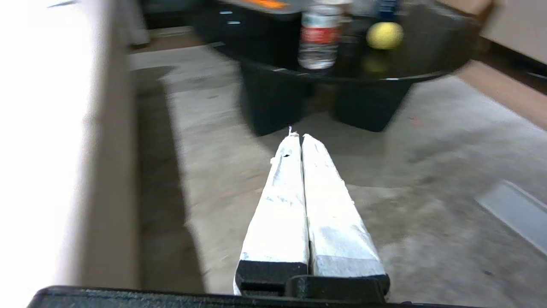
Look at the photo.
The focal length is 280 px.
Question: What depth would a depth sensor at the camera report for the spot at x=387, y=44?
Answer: approx. 0.684 metres

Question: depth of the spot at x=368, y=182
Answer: approx. 0.950 metres

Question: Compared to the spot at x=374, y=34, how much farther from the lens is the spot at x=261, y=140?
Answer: approx. 0.405 metres

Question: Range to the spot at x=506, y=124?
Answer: approx. 1.208 metres

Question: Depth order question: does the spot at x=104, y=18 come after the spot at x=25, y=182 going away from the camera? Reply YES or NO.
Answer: YES

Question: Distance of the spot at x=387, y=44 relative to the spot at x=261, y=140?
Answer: approx. 0.568 metres

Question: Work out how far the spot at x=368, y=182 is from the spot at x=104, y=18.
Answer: approx. 0.997 metres

